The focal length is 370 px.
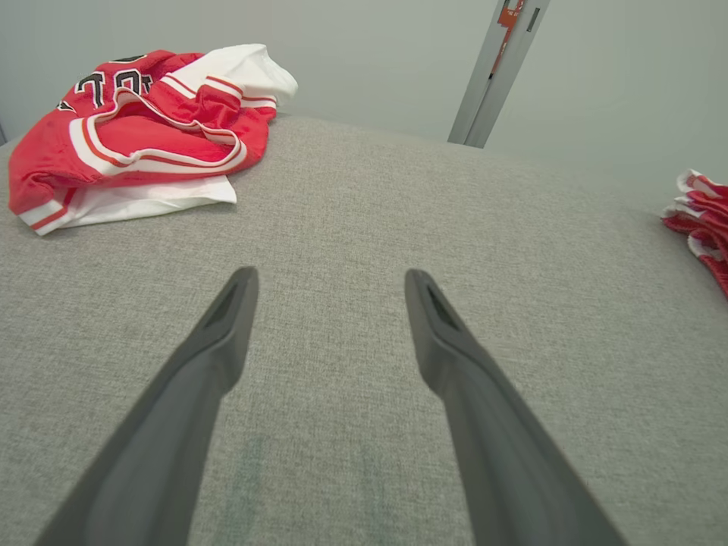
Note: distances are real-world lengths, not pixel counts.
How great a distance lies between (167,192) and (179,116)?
119 millimetres

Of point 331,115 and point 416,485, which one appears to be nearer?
point 416,485

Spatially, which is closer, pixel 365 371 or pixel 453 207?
pixel 365 371

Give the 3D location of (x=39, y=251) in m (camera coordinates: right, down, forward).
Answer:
(-0.187, -0.012, 0.190)

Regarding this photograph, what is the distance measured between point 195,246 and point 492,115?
671 millimetres

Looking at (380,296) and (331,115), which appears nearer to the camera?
(380,296)

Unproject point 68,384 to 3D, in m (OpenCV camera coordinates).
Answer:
(-0.129, 0.049, 0.147)

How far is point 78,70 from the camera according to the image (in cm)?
63.2

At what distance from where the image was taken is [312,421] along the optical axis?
0.163m

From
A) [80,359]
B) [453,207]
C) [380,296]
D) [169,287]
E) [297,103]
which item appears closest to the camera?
[80,359]

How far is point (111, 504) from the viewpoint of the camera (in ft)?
0.161

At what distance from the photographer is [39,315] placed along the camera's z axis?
164mm

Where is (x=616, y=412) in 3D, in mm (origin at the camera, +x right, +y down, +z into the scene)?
(127, 70, 201)

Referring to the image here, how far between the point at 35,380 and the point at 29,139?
177 mm

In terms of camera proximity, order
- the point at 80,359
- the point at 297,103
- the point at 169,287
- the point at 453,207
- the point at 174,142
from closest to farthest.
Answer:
the point at 80,359 < the point at 169,287 < the point at 174,142 < the point at 453,207 < the point at 297,103

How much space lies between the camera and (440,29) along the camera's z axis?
2.034ft

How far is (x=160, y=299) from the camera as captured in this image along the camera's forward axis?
7.26 inches

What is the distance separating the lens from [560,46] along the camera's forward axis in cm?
64.1

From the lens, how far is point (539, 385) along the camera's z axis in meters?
0.201

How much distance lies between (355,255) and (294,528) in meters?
0.148

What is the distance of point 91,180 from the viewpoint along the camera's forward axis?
19.5 cm

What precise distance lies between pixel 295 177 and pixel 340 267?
0.105 m

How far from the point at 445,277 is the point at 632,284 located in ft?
0.465
